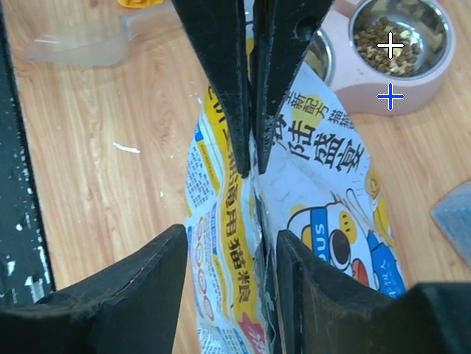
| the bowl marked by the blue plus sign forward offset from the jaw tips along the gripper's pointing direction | 0.272 m |
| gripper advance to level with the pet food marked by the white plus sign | 0.341 m |
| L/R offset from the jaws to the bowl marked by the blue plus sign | Right by 0.178 m |
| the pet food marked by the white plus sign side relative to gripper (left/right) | Right |
